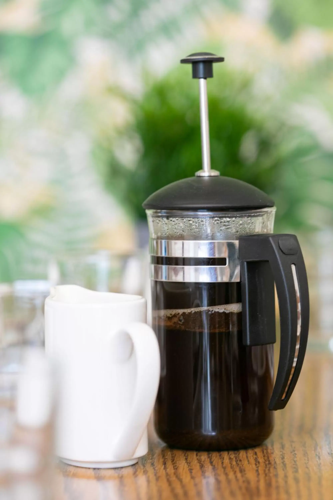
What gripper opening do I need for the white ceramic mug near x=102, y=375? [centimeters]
~6.9 cm
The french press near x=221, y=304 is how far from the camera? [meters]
~0.754 m
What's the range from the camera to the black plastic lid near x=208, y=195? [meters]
~0.750 m
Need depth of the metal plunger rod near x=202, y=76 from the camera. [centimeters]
~79.6 cm
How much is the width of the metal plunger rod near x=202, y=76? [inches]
~0.2 in
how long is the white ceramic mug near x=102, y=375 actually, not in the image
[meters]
~0.122 m
